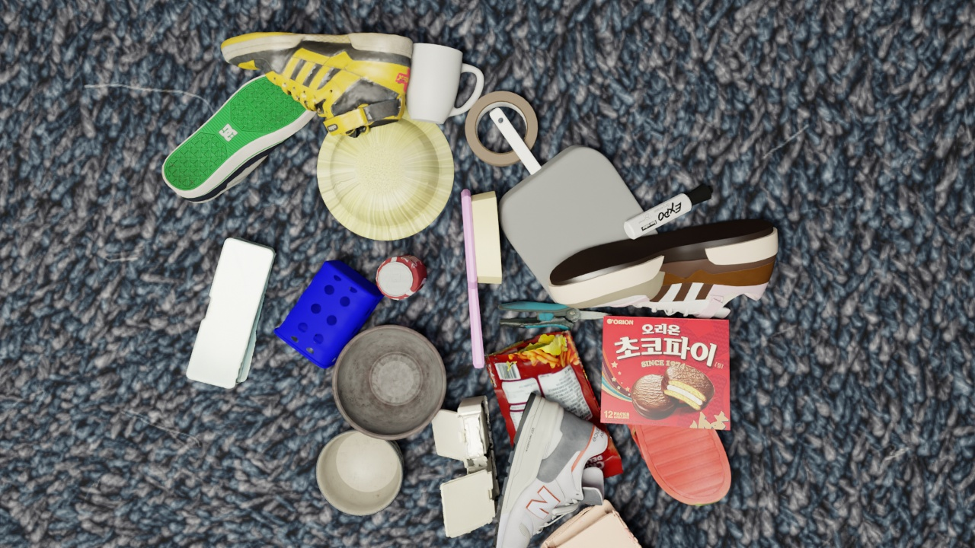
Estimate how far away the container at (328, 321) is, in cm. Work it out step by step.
Edges: (358, 273), (298, 353)
Real span across the line of sight ≈ 13.0 cm
Apparent span = √((358 − 298)² + (353 − 273)²) = 100 px
Focal length ≈ 700 px
Depth = focal length × real span ÷ apparent span = 700 × 13.0 ÷ 100 = 91.0 cm
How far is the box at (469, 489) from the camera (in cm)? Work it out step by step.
Edges: (459, 403), (475, 530)
Real span across the line of sight ≈ 15.8 cm
Apparent span = √((475 − 459)² + (530 − 403)²) = 128 px
Depth = focal length × real span ÷ apparent span = 700 × 15.8 ÷ 128 = 86.4 cm
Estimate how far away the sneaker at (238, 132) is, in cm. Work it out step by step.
Edges: (177, 195), (286, 94)
Real span across the line of sight ≈ 19.5 cm
Apparent span = √((286 − 177)² + (195 − 94)²) = 149 px
Depth = focal length × real span ÷ apparent span = 700 × 19.5 ÷ 149 = 91.6 cm
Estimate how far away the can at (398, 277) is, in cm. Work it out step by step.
Edges: (375, 276), (426, 276)
Real span across the line of sight ≈ 6.6 cm
Apparent span = 426 − 375 = 51 px
Depth = focal length × real span ÷ apparent span = 700 × 6.6 ÷ 51 = 90.6 cm
